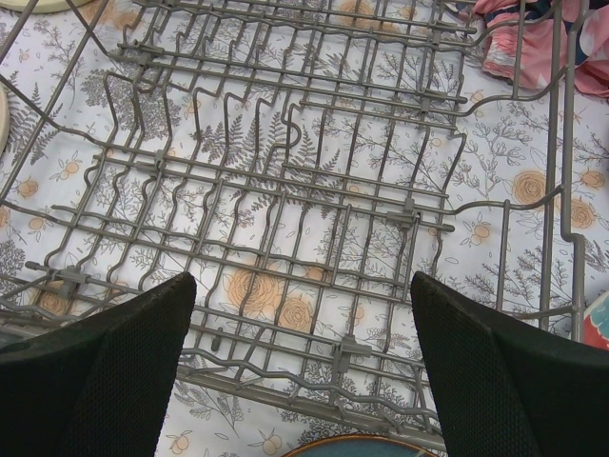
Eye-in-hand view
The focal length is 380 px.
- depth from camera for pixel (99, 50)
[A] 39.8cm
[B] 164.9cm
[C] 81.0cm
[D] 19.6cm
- A
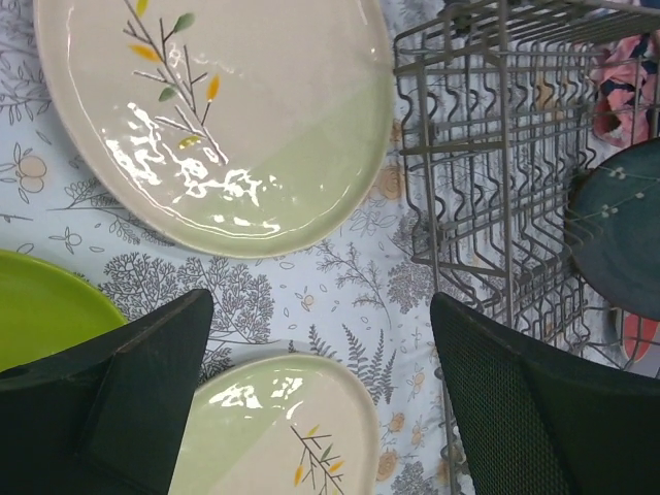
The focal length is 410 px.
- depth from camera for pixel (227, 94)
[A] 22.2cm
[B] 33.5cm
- A
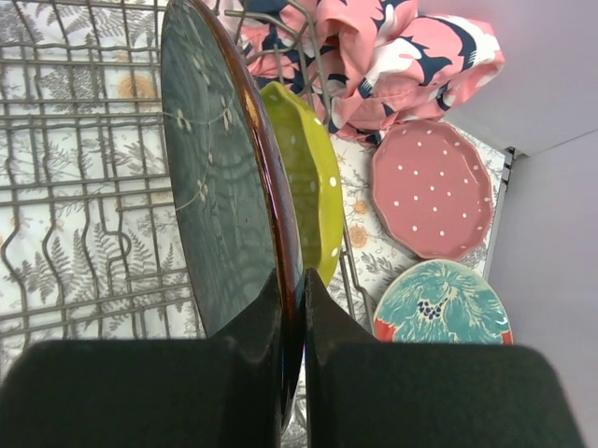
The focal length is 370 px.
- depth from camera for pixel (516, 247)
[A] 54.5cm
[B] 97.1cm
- A
